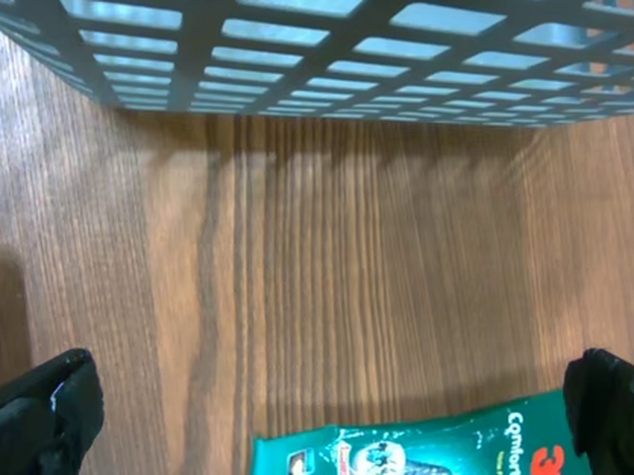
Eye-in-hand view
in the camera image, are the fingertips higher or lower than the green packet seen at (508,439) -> Higher
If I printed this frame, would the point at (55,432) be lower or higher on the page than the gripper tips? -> Lower
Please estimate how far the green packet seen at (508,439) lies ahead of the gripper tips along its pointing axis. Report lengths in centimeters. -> 16.6 centimeters
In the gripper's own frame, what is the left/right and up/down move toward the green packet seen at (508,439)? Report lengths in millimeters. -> Right by 120 millimeters and down by 229 millimeters
